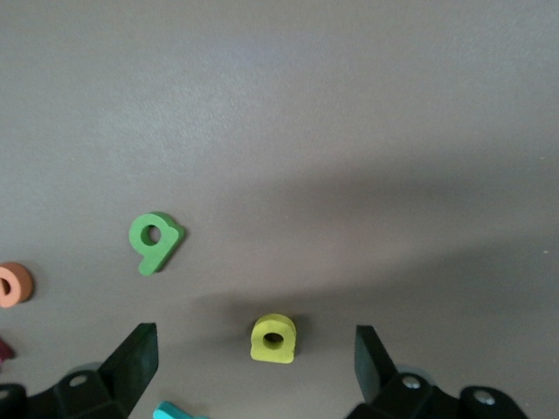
distance, fingertips to the yellow round-bowled letter located at <272, 339>: 3.1cm
jaws-to-dark green letter located at <155, 241> translation: 5.9cm left, 4.0cm up and 2.8cm forward
